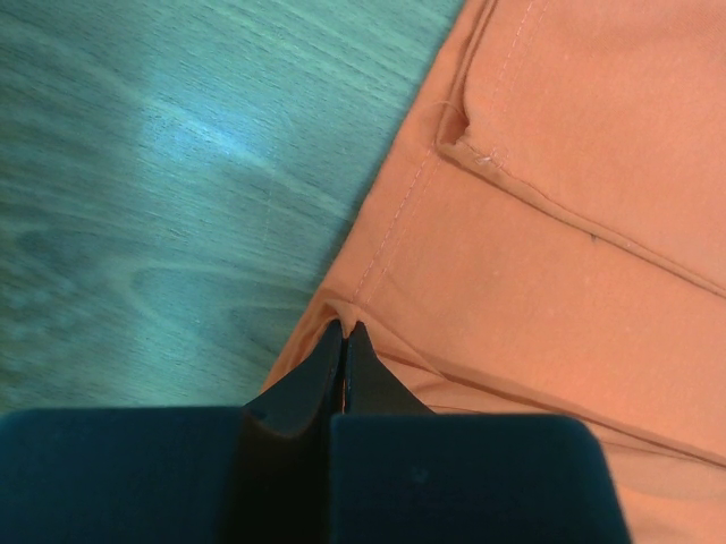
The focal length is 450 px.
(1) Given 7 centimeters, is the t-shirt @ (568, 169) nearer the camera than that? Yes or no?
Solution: no
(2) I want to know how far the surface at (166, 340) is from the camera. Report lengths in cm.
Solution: 15.5 centimeters
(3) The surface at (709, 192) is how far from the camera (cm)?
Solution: 18.1 centimeters
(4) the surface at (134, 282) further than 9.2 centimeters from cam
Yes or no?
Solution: yes
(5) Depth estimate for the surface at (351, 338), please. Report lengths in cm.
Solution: 12.6 centimeters
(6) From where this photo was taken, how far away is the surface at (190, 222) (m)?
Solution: 0.149 meters
